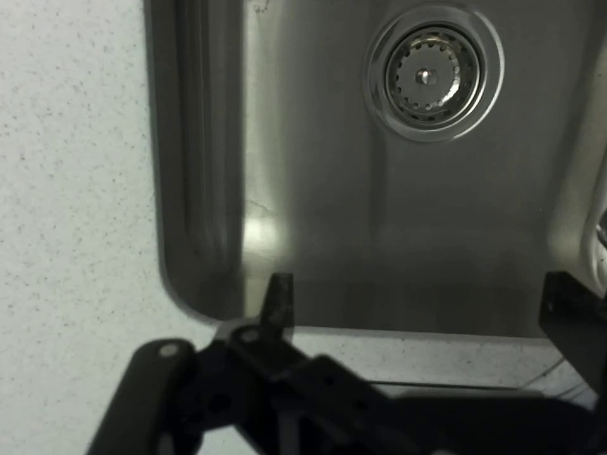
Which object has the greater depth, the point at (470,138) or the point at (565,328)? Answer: the point at (470,138)
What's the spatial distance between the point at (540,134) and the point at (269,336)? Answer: 15.1 inches
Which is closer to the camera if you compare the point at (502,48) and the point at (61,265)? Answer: the point at (61,265)
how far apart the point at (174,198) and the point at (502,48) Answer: 11.6 inches
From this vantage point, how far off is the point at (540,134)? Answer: 16.0 inches
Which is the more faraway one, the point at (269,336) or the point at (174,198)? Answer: the point at (174,198)
